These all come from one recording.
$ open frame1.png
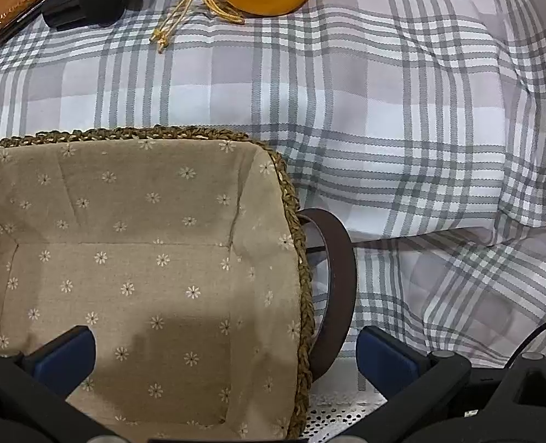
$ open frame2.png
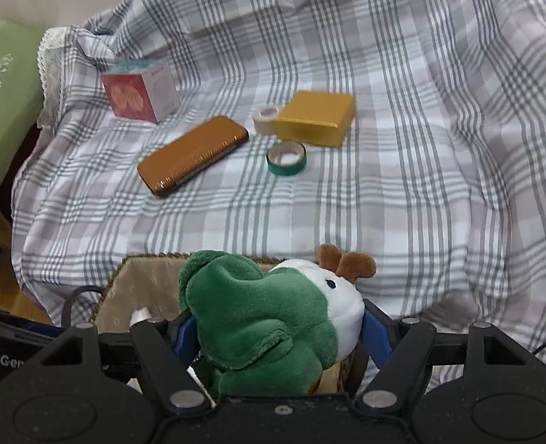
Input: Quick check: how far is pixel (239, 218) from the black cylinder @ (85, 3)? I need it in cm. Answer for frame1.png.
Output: 17.7
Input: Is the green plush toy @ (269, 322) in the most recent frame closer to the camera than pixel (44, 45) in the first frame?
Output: Yes
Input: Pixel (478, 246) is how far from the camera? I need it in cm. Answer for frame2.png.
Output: 26.9
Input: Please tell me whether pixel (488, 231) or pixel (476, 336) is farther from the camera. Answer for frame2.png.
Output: pixel (488, 231)
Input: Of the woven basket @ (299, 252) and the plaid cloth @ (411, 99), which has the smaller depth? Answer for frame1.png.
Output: woven basket
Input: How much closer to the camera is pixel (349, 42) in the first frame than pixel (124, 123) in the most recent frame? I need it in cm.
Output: 29.5
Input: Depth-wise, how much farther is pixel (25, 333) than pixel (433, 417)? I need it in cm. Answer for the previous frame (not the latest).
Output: 17.2
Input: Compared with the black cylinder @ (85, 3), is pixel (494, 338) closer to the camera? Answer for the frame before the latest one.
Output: No
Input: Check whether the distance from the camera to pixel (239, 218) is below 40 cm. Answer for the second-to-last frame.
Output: Yes
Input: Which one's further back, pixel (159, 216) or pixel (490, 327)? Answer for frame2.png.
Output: pixel (159, 216)
